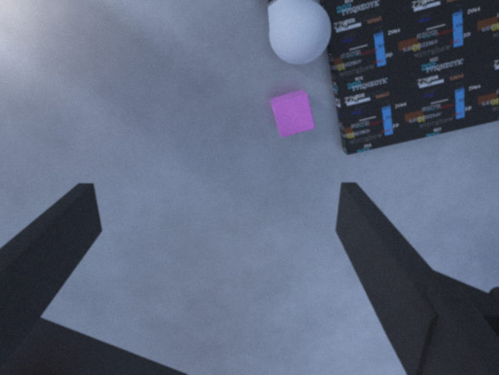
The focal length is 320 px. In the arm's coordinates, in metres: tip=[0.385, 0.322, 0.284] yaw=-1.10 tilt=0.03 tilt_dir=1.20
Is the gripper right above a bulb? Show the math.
Bulb: at (292, 17)
Spot straight below the gripper: (235, 110)
Gap right in the picture ≈ 0.048 m
Gap up in the picture ≈ 0.082 m
Picture right, in the arm's axes = (cos(yaw), sin(yaw)) = (cos(-1.10), sin(-1.10)) = (0.454, -0.891)
Picture up, in the arm's axes = (-sin(yaw), cos(yaw)) = (0.891, 0.454)
Move = gap right × picture right + gap up × picture up = 0.048 × (0.454, -0.891) + 0.082 × (0.891, 0.454) = (0.095, -0.006) m
New position = tip + move = (0.385, 0.322) + (0.095, -0.006) = (0.480, 0.316) m
Distance to move = √(0.095² + (-0.006)²) = 0.095 m
Lined up (within 0.02 m)? 0.095 ≥ 0.02, so no
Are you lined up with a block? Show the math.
Block: at (293, 113)
Spot straight below the gripper: (235, 110)
Gap right in the picture ≈ 0.054 m
Gap up in the picture ≈ 0.004 m
Picture right, in the arm's axes = (cos(yaw), sin(yaw)) = (cos(-1.10), sin(-1.10)) = (0.454, -0.891)
Picture up, in the arm's axes = (-sin(yaw), cos(yaw)) = (0.891, 0.454)
Move = gap right × picture right + gap up × picture up = 0.054 × (0.454, -0.891) + 0.004 × (0.891, 0.454) = (0.028, -0.046) m
New position = tip + move = (0.385, 0.322) + (0.028, -0.046) = (0.413, 0.276) m
Distance to move = √(0.028² + (-0.046)²) = 0.054 m
Lined up (within 0.02 m)? 0.054 ≥ 0.02, so no
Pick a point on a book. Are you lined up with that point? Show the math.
Book: at (417, 36)
Spot straight below the gripper: (235, 110)
Gap right in the picture ≈ 0.161 m
Gap up in the picture ≈ 0.068 m
Picture right, in the arm's axes = (cos(yaw), sin(yaw)) = (cos(-1.10), sin(-1.10)) = (0.454, -0.891)
Picture up, in the arm's axes = (-sin(yaw), cos(yaw)) = (0.891, 0.454)
Move = gap right × picture right + gap up × picture up = 0.161 × (0.454, -0.891) + 0.068 × (0.891, 0.454) = (0.134, -0.113) m
New position = tip + move = (0.385, 0.322) + (0.134, -0.113) = (0.519, 0.209) m
Distance to move = √(0.134² + (-0.113)²) = 0.175 m
Lined up (within 0.02 m)? 0.175 ≥ 0.02, so no
